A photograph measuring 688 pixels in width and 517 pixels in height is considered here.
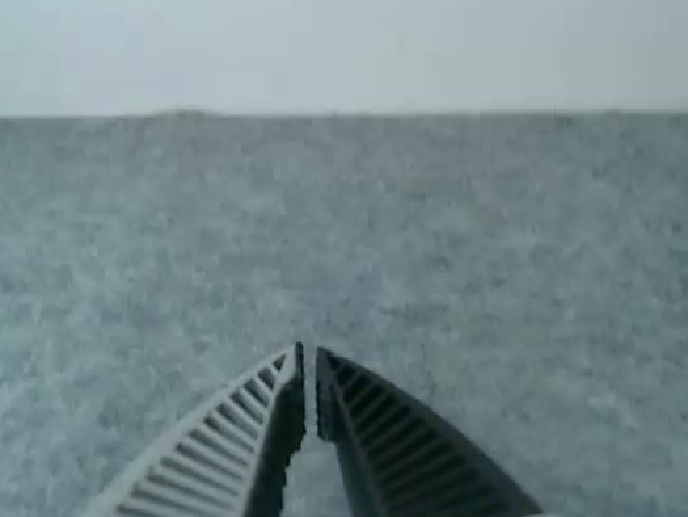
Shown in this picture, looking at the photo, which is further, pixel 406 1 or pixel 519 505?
pixel 406 1

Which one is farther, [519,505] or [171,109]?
[171,109]

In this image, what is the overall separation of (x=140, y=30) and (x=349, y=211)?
7.83 inches

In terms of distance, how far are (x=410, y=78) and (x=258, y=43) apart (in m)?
0.11

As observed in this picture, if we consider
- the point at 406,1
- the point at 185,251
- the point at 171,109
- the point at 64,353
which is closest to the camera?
the point at 64,353

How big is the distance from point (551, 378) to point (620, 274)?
90 millimetres

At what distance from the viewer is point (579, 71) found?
0.45 m

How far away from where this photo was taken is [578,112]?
469 millimetres

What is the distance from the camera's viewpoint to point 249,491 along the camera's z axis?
8.6 centimetres

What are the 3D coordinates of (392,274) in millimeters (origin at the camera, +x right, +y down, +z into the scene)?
(26, 9, 315)

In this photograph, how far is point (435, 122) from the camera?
0.46m

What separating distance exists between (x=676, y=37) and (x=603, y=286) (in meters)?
0.24

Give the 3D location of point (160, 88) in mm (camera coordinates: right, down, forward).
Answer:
(-135, -125, 439)

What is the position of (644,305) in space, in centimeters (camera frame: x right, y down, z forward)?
(15.1, 2.3, 29.7)

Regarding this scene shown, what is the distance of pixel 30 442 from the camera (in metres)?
0.23

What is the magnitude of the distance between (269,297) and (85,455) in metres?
0.11

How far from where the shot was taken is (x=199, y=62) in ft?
1.41

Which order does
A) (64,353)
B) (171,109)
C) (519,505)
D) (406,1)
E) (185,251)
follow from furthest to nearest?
(171,109) > (406,1) > (185,251) > (64,353) > (519,505)

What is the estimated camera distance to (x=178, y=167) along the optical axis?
0.40 meters

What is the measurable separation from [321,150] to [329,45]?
0.08m

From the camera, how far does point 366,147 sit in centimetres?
42.3

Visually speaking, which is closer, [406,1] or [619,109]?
[406,1]

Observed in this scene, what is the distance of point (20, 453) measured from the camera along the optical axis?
23.1cm
